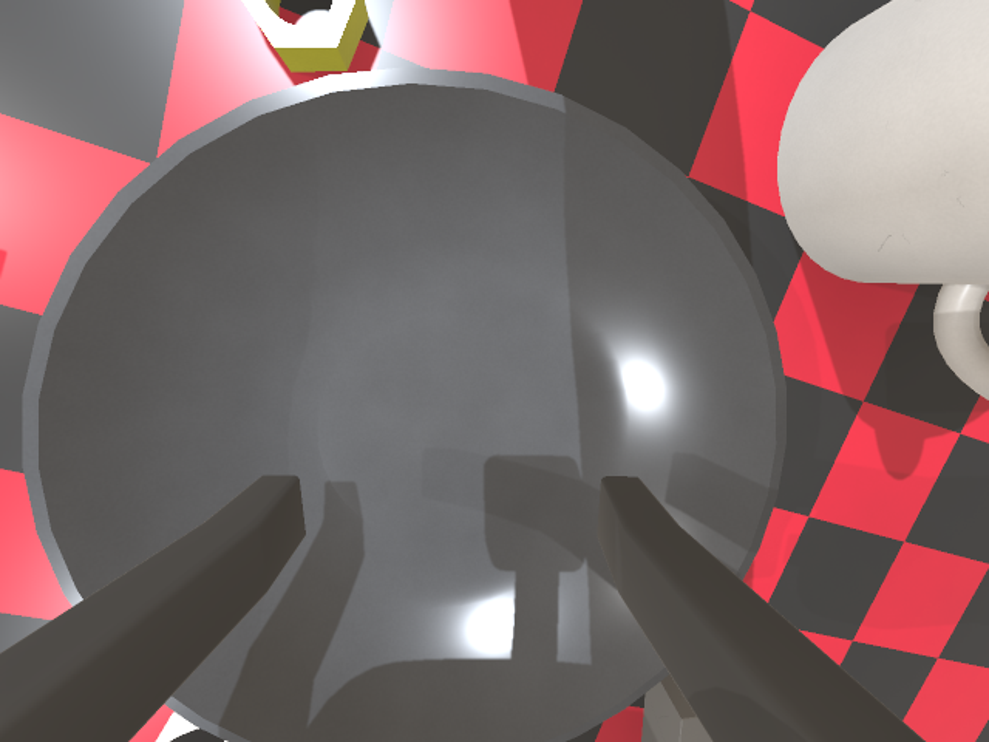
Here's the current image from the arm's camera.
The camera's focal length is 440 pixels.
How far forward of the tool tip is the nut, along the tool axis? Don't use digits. one inch
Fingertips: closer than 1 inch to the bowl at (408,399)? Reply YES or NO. NO
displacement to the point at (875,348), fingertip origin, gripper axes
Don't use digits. right by six inches / up by one inch / forward by two inches
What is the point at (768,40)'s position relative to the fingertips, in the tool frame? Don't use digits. right by four inches / up by five inches / forward by two inches
